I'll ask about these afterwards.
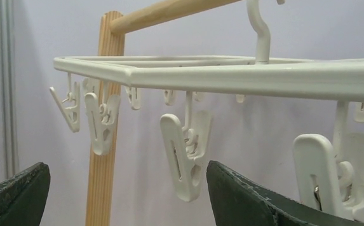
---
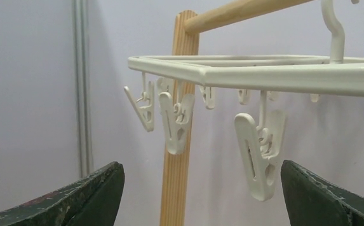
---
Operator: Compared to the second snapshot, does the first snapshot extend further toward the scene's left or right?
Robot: right
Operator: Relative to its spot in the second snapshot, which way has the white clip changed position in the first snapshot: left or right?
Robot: left
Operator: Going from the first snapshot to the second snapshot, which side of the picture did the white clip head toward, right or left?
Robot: right
